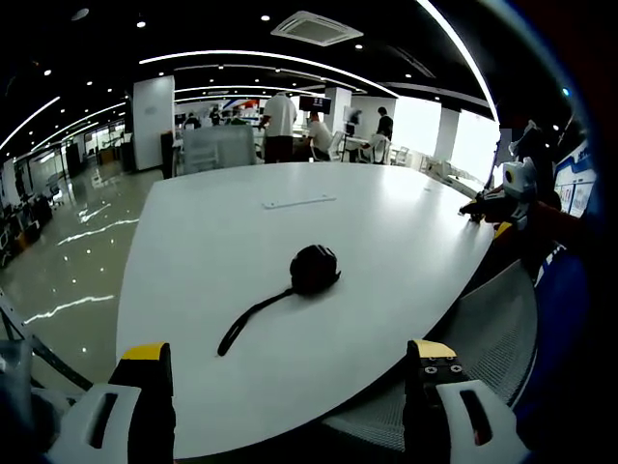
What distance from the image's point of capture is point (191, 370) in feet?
0.75

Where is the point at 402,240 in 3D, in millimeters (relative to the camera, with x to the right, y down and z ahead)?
(323, -14, 574)

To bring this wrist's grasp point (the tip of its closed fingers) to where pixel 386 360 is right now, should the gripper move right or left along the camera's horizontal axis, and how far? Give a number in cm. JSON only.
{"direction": "right", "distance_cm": 13.9}

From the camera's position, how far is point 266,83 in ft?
17.97

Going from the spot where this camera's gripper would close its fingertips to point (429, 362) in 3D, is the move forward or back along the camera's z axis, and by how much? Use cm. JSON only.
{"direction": "back", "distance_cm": 4.2}

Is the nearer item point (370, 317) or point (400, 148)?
point (370, 317)

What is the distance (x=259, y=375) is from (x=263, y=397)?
3.5 cm

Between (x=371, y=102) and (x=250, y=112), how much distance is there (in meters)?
4.04

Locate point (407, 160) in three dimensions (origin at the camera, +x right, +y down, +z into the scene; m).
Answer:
(3.064, -2.314, 4.750)

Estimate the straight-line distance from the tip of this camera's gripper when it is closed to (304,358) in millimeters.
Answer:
191

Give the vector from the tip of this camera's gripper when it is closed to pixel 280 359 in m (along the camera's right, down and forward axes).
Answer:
(-0.028, 0.109, 0.153)

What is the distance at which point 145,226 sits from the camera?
522 millimetres

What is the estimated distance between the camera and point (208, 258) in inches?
17.10

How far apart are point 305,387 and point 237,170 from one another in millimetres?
1063

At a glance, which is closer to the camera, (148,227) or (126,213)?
(148,227)

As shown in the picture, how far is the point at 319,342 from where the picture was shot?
0.972 ft

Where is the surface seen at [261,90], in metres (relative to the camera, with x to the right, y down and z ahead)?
(-1.254, -5.375, 5.615)

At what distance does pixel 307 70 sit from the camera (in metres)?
4.36

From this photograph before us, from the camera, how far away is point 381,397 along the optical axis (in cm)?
21.7

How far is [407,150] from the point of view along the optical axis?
14.963 feet

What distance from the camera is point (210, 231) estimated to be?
0.53 metres

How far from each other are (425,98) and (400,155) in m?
2.17

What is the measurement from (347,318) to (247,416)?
0.751 feet

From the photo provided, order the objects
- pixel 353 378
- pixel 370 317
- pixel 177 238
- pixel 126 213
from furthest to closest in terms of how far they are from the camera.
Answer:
1. pixel 126 213
2. pixel 177 238
3. pixel 370 317
4. pixel 353 378

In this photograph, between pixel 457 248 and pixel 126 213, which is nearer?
pixel 457 248

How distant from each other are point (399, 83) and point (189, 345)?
6.83 m

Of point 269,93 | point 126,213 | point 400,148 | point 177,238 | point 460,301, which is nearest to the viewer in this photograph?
point 460,301
